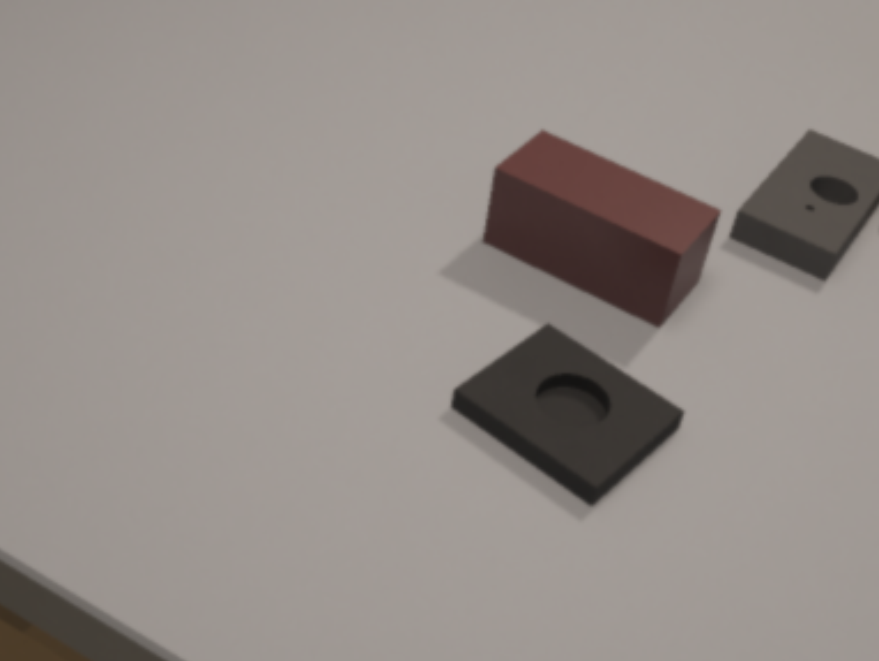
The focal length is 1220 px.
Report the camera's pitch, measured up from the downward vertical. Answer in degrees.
49
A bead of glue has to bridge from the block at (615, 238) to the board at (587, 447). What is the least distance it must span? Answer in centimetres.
3.8
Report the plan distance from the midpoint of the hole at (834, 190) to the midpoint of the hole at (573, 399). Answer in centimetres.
20.4
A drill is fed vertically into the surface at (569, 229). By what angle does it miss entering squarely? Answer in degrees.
90
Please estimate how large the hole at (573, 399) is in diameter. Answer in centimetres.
2.8
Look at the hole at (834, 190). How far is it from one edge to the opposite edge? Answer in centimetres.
2.4
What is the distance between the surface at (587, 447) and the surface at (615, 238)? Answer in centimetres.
10.0
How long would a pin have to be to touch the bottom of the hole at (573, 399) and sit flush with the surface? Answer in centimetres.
0.7
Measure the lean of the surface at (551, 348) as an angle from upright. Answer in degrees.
90
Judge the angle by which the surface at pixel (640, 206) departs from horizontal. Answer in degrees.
0
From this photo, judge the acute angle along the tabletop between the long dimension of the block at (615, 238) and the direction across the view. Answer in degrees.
34
